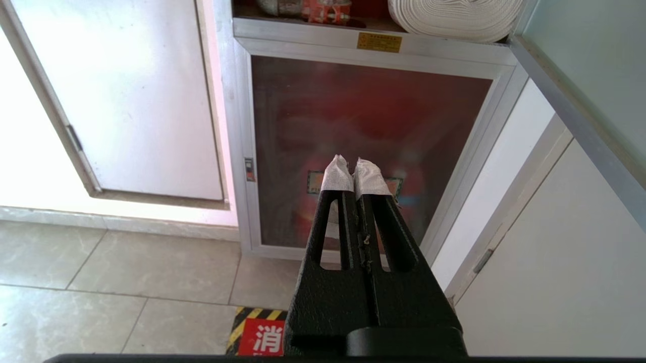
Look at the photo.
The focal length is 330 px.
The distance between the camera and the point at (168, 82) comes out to 1012 millimeters.
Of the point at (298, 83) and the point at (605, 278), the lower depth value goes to the point at (605, 278).
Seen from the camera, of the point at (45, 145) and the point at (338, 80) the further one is the point at (45, 145).
